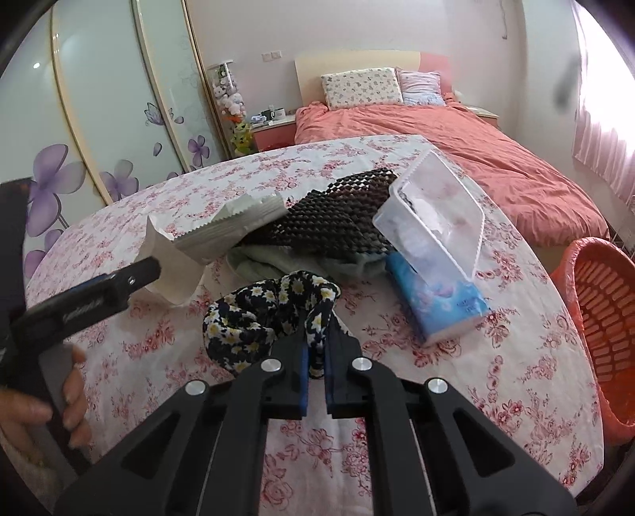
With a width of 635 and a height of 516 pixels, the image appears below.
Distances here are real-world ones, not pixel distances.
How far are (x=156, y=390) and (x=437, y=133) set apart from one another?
5.108ft

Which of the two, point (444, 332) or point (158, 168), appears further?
point (158, 168)

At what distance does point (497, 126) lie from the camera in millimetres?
1680

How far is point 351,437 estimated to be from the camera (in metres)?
0.108

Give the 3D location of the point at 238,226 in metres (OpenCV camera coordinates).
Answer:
(-0.051, -0.022, 0.155)

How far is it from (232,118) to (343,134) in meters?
1.311

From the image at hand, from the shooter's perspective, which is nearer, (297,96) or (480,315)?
(480,315)

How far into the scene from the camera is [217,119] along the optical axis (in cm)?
199.9

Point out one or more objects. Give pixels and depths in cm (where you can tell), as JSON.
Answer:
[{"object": "grey-green cloth", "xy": [277, 257], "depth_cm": 17.9}, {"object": "white paper bag", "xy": [238, 226], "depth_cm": 15.5}, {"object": "black daisy-print cloth", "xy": [253, 313], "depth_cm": 12.8}, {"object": "orange basket", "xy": [603, 317]}, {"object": "black mesh mat", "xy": [336, 214]}, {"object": "blue tissue pack", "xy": [440, 302], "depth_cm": 13.8}]

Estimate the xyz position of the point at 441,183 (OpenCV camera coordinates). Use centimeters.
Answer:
(9.7, -5.8, 16.5)

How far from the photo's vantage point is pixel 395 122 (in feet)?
4.523

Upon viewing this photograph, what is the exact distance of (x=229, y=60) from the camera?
1569 millimetres

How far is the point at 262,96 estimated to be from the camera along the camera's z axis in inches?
75.79

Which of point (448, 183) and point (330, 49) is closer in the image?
point (448, 183)

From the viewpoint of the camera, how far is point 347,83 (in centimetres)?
167.3

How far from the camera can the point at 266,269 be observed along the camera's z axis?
0.190 m

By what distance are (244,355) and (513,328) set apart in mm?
181

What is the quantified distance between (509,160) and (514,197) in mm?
420
